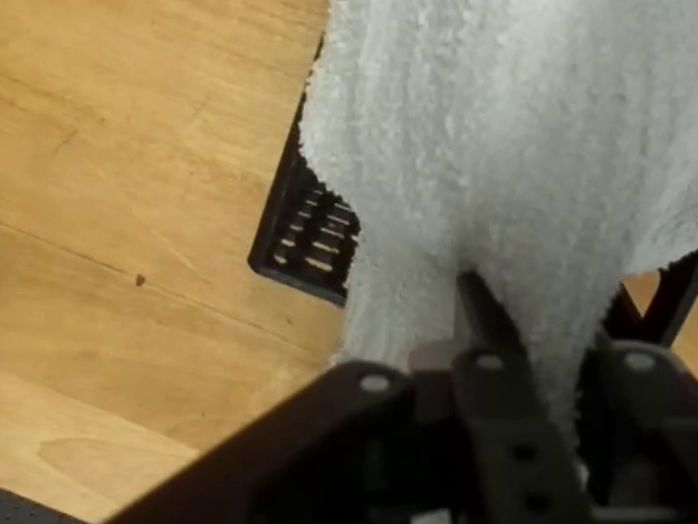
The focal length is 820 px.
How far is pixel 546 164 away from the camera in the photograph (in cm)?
14.1

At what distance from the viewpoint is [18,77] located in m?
0.388

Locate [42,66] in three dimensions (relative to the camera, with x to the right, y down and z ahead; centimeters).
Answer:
(-14.4, -9.2, 38.5)

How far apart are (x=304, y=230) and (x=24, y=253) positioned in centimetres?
19.1

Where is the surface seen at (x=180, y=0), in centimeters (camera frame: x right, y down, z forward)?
(-7.6, -11.9, 36.7)

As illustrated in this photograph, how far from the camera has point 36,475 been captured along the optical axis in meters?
0.460

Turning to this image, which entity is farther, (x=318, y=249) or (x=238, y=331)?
(x=238, y=331)

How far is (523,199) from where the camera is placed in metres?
0.143

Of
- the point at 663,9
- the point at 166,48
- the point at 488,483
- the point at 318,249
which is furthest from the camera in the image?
the point at 166,48

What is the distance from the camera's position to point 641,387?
0.380 feet

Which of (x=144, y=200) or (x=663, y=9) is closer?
(x=663, y=9)

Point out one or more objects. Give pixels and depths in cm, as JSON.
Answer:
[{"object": "white towel", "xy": [534, 67], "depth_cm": 13.8}, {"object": "black basket", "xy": [326, 238], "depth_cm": 30.2}]

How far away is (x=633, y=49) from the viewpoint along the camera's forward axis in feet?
0.442

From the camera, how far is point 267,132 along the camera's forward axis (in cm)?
38.3

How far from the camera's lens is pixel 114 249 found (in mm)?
411

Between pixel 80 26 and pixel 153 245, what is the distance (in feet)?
0.357

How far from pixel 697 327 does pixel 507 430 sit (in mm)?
326

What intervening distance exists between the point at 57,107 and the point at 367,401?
0.327 meters
